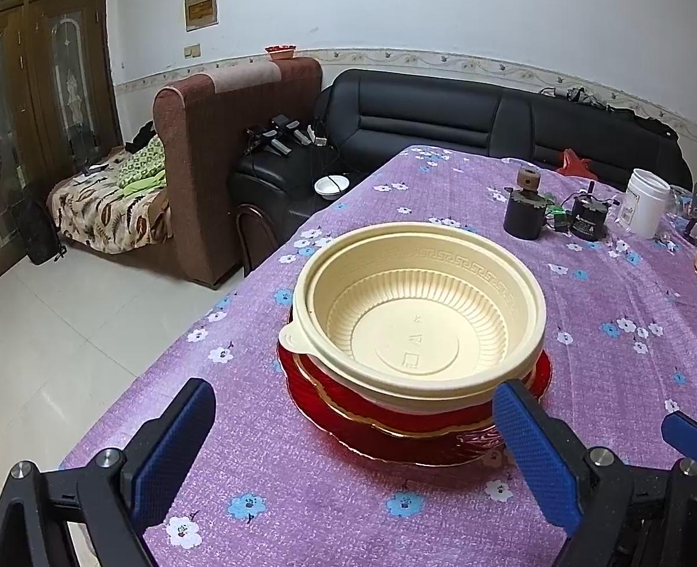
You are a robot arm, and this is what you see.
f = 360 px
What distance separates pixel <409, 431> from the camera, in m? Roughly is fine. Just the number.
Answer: 0.17
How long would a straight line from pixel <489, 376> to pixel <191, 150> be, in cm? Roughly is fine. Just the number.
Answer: 129
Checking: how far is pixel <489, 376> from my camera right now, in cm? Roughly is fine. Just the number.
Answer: 15
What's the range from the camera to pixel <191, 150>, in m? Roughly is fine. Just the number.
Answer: 1.14
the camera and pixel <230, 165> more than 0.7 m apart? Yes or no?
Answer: yes
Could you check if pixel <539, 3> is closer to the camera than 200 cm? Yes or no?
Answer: yes
